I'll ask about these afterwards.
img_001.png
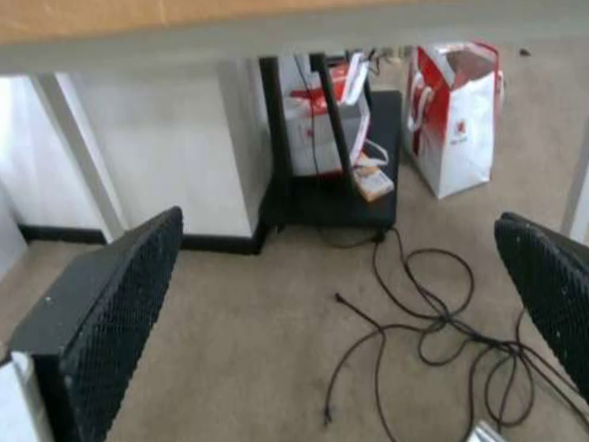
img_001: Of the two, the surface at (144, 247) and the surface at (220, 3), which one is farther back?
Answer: the surface at (220, 3)
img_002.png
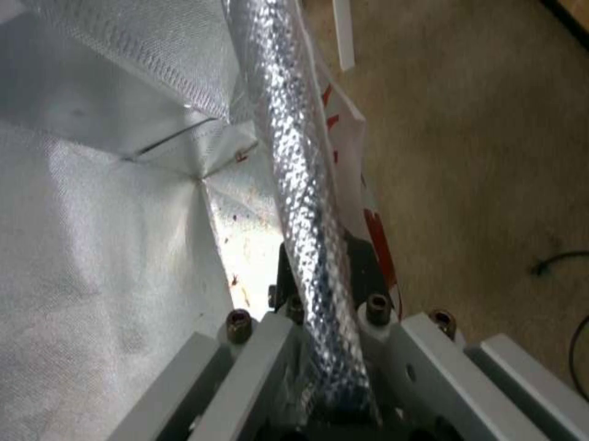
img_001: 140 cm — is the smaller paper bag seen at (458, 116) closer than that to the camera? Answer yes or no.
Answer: yes
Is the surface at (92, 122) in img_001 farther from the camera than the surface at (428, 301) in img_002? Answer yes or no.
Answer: yes
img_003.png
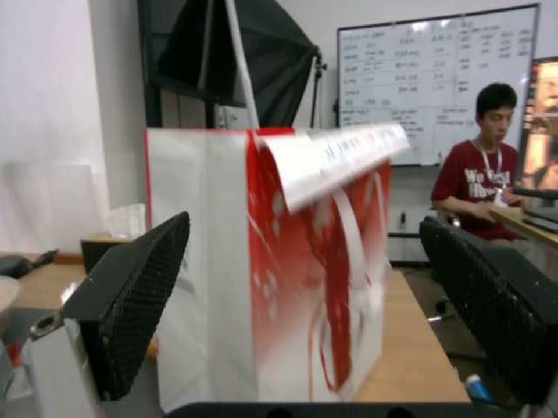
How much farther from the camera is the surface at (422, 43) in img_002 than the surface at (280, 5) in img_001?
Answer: 83.6 cm
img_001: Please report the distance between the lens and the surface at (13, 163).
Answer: 125.5 cm
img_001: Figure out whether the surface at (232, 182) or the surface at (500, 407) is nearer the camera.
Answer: the surface at (500, 407)
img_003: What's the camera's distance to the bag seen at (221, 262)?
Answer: 25.2 cm
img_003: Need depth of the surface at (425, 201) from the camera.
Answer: 264.0 cm
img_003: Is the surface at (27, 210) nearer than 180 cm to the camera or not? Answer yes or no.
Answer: yes
